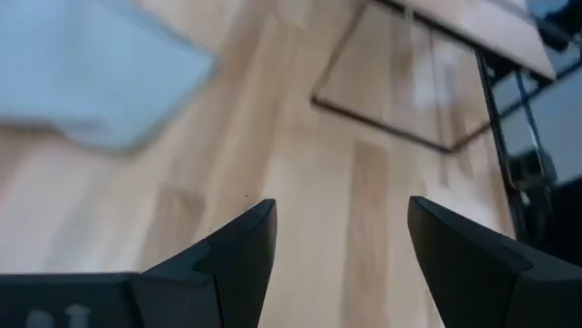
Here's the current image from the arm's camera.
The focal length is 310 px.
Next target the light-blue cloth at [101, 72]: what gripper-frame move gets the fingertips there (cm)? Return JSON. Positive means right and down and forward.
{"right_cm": -19.7, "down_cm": -3.3, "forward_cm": 18.6}
